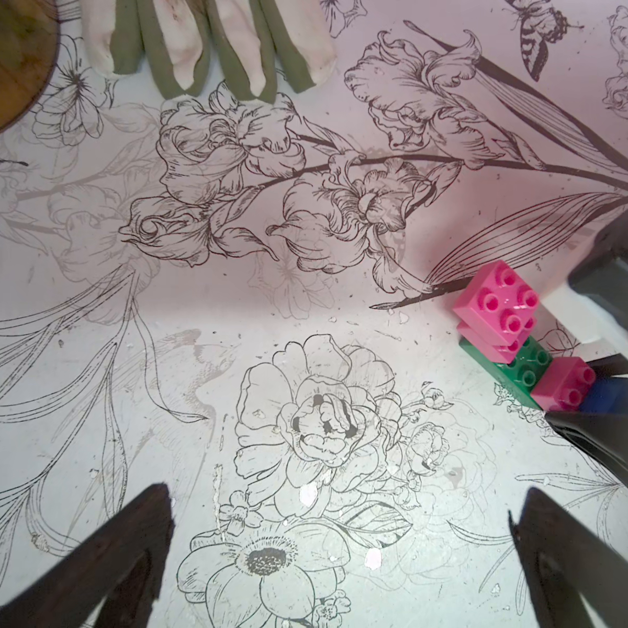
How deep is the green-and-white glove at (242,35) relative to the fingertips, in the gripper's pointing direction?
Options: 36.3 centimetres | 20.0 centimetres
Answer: 20.0 centimetres
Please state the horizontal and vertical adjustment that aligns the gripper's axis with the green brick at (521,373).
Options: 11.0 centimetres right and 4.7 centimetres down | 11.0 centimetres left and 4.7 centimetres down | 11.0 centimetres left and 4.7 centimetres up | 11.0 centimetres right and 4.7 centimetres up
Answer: 11.0 centimetres right and 4.7 centimetres down
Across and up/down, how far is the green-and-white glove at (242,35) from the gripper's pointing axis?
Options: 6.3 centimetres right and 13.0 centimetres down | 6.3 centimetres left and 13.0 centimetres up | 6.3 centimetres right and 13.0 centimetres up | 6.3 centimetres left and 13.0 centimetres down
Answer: 6.3 centimetres left and 13.0 centimetres up
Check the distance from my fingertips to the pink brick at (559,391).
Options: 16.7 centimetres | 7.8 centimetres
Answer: 16.7 centimetres
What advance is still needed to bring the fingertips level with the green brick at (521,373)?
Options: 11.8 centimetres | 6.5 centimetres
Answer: 11.8 centimetres
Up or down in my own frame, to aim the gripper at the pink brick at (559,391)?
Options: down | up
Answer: down
